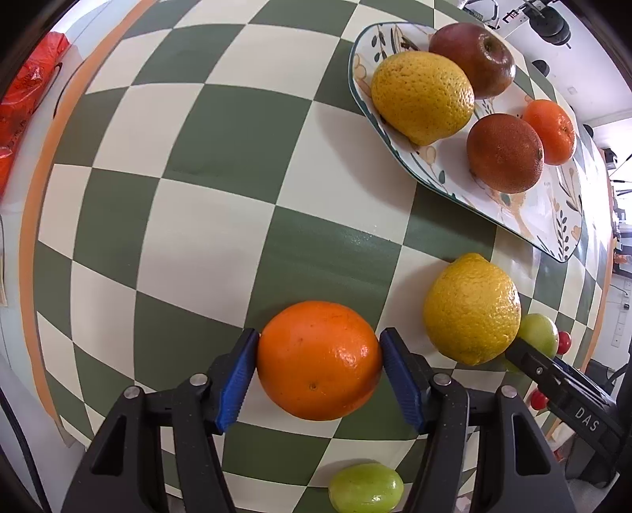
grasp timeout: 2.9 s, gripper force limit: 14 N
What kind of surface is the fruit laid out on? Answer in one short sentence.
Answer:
The fruit is on a table with a green and white checkered covering, some of it on a plate.
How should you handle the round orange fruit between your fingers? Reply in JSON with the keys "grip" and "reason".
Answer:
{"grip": "close gently on both sides and lift slowly", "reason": "squeezing too hard could bruise it or make it roll away"}
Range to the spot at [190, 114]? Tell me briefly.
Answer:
About 12.7 cm.
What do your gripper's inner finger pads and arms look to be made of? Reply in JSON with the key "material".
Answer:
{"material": "plastic"}
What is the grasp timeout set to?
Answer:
2.9 s
